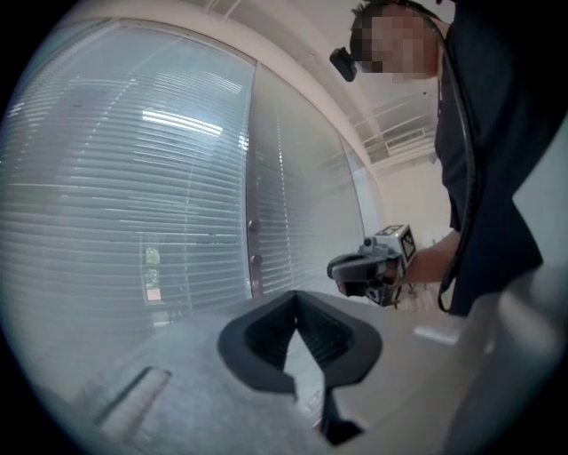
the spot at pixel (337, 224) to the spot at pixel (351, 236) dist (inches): 8.2
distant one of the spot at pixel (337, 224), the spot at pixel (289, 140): spot at pixel (337, 224)
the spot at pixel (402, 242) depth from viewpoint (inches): 7.8
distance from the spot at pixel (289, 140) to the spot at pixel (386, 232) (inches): 23.8
